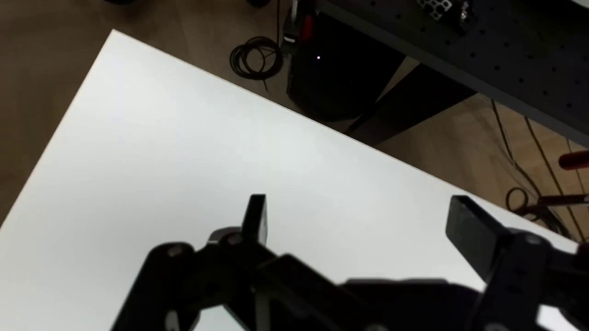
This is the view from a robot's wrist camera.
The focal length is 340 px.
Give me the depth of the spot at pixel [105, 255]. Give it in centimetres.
About 48.1 cm
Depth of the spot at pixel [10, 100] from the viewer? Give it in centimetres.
About 118.9 cm
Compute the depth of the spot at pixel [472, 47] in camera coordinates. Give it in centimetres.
About 36.5 cm
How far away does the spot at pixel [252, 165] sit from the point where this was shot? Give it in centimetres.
About 51.2 cm
